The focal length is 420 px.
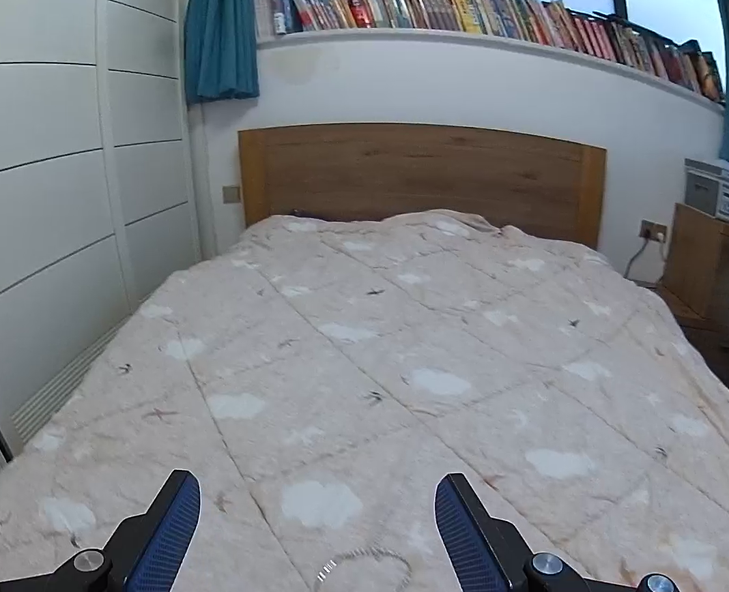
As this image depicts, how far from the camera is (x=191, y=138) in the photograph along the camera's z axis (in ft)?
5.751

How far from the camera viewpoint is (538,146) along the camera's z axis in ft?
5.167

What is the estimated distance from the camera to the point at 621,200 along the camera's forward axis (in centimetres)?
163.6

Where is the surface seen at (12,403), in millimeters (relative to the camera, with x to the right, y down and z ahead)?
(-873, 229, 753)

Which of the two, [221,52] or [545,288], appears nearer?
[545,288]

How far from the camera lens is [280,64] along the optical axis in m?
1.615

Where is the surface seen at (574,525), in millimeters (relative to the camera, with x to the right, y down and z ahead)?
(289, 285, 447)

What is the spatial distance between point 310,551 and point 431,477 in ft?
0.650

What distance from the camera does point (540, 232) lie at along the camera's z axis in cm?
169.3

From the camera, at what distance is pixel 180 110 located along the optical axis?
1632mm

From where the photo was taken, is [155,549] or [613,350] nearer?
[155,549]

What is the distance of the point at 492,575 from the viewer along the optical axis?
0.070m

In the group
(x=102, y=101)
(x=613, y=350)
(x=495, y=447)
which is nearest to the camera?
(x=495, y=447)

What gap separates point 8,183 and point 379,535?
43.51 inches

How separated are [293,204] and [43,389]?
4.026 ft

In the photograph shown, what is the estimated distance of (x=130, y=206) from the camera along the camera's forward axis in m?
1.317

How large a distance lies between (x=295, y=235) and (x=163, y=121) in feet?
2.567

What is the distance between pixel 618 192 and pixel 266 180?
61.38 inches

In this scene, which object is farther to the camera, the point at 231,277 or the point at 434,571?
the point at 231,277

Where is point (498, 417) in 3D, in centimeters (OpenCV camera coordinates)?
(23.0, 19.7, 66.5)

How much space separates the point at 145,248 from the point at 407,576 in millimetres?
1443

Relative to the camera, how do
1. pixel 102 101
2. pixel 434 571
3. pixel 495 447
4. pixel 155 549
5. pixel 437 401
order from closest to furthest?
pixel 155 549, pixel 434 571, pixel 495 447, pixel 437 401, pixel 102 101

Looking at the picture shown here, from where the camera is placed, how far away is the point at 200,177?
5.978 ft
